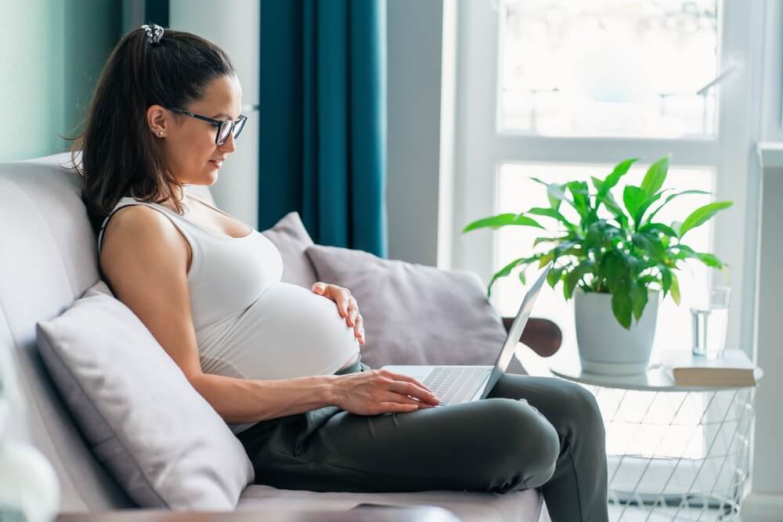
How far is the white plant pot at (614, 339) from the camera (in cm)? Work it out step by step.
Opposite edges: (575, 330), (655, 330)
True size ≈ 13.9 cm
Size in pixels = 655 - 575 = 80 px
Focal length ≈ 1990 px
Distance from the camera = focal length * true size / size in pixels = 1990 * 13.9 / 80 = 345.8 cm
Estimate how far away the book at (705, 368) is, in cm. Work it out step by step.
Opposite edges: (663, 368), (760, 368)
True size ≈ 16.3 cm
Size in pixels = 760 - 663 = 97 px
Distance from the camera = focal length * true size / size in pixels = 1990 * 16.3 / 97 = 334.4 cm
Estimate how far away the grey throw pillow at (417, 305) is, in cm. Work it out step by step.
Opposite edges: (319, 280), (501, 319)
True size ≈ 31.5 cm
Size in pixels = sqrt((501 - 319)^2 + (319 - 280)^2) = 186 px
Distance from the camera = focal length * true size / size in pixels = 1990 * 31.5 / 186 = 337.0 cm
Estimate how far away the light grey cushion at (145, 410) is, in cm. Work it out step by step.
Opposite edges: (67, 308), (230, 509)
True size ≈ 33.7 cm
Size in pixels = sqrt((230 - 67)^2 + (509 - 308)^2) = 259 px
Distance from the camera = focal length * true size / size in pixels = 1990 * 33.7 / 259 = 258.9 cm
